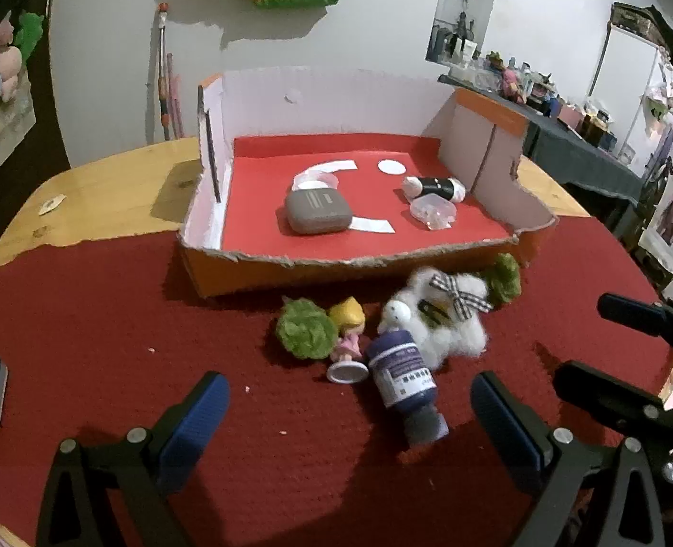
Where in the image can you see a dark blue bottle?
(404, 381)

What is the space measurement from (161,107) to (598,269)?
4.451 feet

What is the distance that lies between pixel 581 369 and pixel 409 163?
0.306 m

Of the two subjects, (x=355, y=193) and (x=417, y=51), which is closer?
(x=355, y=193)

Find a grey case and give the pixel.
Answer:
[318,211]

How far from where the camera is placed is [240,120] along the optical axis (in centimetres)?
27.6

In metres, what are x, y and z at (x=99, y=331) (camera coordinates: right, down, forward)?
(-0.164, 0.036, 0.150)

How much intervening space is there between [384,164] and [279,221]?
6.44 inches

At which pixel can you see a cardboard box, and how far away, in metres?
(273, 272), 0.153 metres

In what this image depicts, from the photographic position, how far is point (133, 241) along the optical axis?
0.695 feet

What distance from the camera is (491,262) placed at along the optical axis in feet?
0.607

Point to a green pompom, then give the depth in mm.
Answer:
(306, 329), 143 mm

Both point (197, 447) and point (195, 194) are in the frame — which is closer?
point (197, 447)

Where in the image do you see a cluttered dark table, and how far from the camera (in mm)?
(583, 155), 752 mm

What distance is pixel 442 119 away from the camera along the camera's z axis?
31.7cm

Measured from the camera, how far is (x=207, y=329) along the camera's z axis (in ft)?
0.533

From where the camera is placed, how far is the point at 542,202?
0.208 metres

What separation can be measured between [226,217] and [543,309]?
275 millimetres

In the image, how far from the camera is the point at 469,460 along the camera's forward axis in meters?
0.119

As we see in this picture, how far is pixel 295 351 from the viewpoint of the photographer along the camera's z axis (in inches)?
5.54

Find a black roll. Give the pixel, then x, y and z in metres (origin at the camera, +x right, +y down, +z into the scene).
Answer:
(437, 187), at (0.095, -0.083, 0.259)

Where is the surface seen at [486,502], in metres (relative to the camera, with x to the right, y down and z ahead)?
(0.077, 0.118, 0.101)

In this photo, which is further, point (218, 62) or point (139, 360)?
point (218, 62)
